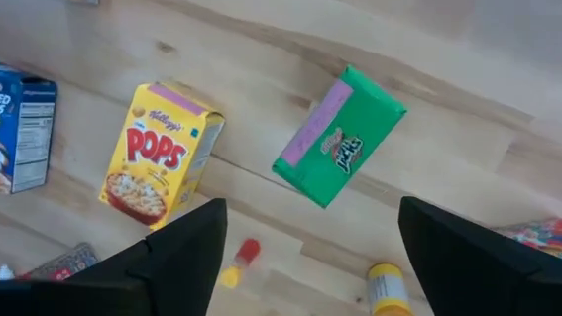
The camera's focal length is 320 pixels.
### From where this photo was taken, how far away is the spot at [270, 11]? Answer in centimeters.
29.3 cm

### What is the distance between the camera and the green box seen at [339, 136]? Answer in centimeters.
17.6 cm

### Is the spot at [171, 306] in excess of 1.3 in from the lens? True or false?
true

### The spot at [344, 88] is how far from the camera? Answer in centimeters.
17.3 cm

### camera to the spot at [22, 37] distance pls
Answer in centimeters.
35.5 cm

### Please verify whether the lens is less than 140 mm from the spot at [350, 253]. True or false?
false

